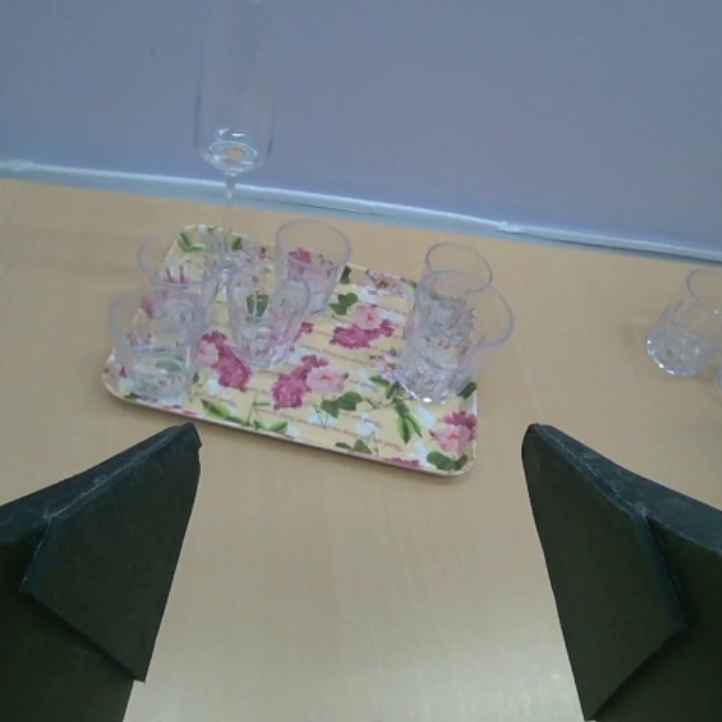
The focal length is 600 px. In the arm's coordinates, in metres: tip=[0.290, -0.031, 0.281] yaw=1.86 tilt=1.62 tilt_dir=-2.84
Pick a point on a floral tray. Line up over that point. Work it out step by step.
Floral tray: at (335, 399)
Spot straight below the gripper: (263, 699)
Gap right in the picture: about 0.030 m
Gap up in the picture: about 0.225 m
Picture right, in the arm's axes = (cos(yaw), sin(yaw)) = (cos(1.86), sin(1.86)) = (-0.285, 0.958)
Picture up, in the arm's axes = (-sin(yaw), cos(yaw)) = (-0.958, -0.285)
Move = gap right * picture right + gap up * picture up = 0.030 * (-0.285, 0.958) + 0.225 * (-0.958, -0.285) = (-0.224, -0.035) m
Goal = tip + move = (0.290, -0.031) + (-0.224, -0.035) = (0.066, -0.066) m
Distance to move = sqrt((-0.224)^2 + (-0.035)^2) = 0.227 m
Lined up already (within 0.02 m)? 0.227 >= 0.02, so no
